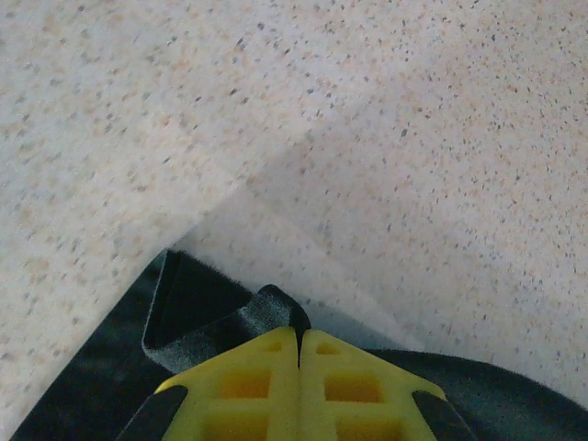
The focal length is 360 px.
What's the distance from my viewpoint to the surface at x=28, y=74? 14.6cm
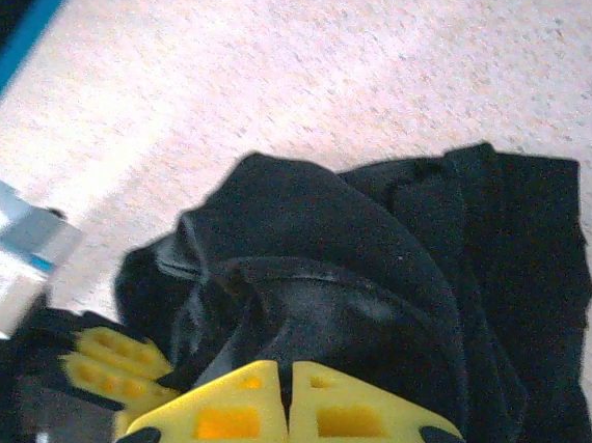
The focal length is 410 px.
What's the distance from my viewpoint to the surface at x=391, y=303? 13.5cm
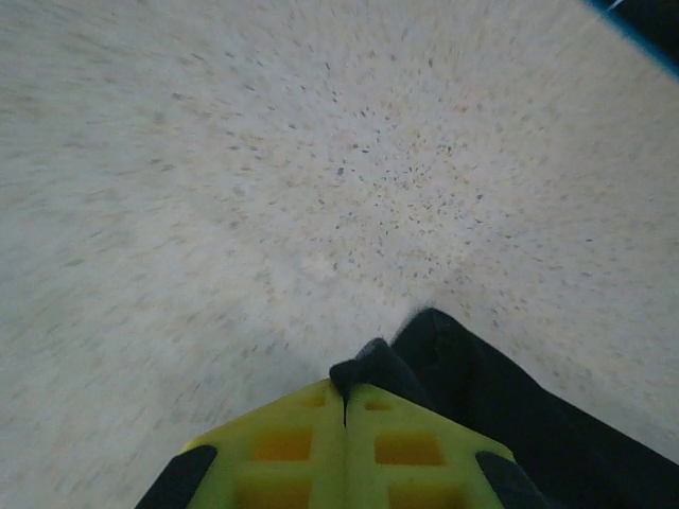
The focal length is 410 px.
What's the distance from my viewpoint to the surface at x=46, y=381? 18.6cm
